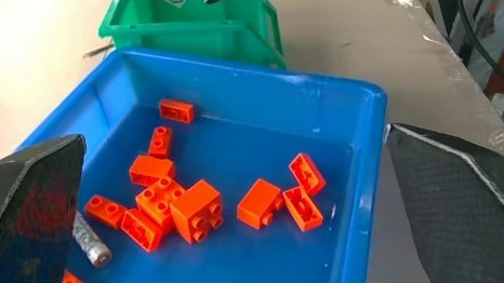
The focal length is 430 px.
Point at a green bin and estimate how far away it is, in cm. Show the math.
Location: (158, 13)
Edge pixels: (110, 4), (279, 26)
Size in the image = √((279 − 110)² + (26 − 4)²) = 170 px
Physical size ≈ 16.3 cm
Depth = focal length × physical size / size in the image = 430 × 16.3 / 170 = 41.2 cm
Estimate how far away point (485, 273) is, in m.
0.065
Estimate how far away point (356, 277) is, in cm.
20.2
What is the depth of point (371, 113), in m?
0.280
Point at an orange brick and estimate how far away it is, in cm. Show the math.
Location: (196, 210)
Edge pixels: (176, 229), (220, 194)
Size in the image = √((220 − 176)² + (229 − 194)²) = 56 px
Physical size ≈ 3.7 cm
Depth = focal length × physical size / size in the image = 430 × 3.7 / 56 = 28.4 cm
